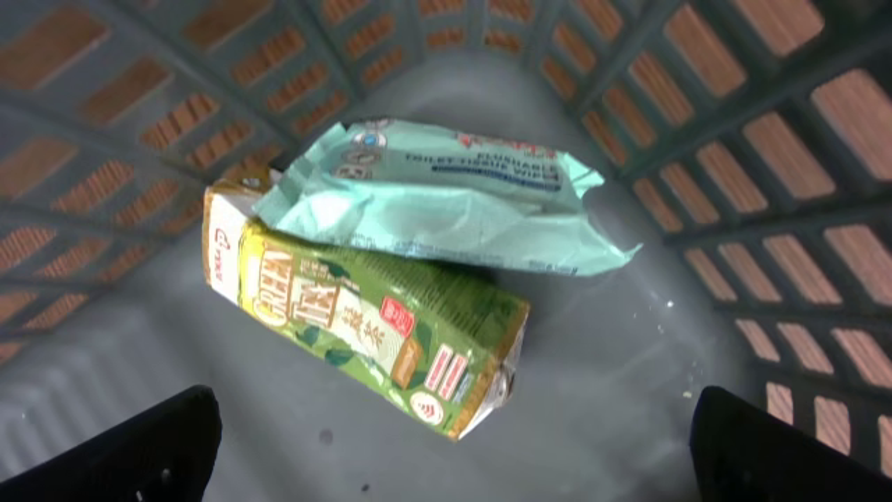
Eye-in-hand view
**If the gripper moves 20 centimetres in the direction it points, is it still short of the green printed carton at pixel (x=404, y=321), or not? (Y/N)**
N.

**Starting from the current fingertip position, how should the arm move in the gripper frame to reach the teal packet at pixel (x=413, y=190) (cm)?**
Left 1.1 centimetres; up 2.3 centimetres; forward 8.0 centimetres.

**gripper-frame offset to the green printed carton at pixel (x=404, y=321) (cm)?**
Left 1.5 centimetres; down 2.5 centimetres; forward 7.0 centimetres.

